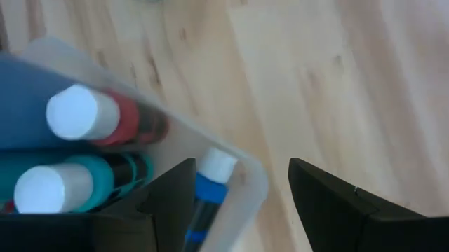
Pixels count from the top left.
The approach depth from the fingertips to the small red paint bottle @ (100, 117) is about 1.2 centimetres.
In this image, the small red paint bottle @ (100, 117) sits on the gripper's left.
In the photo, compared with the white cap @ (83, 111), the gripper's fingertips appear lower.
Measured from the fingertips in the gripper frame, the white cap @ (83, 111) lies 7.9 centimetres to the left, 2.6 centimetres up and 0.8 centimetres forward.
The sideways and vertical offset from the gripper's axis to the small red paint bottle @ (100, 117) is 7.3 centimetres to the left and 2.1 centimetres up.
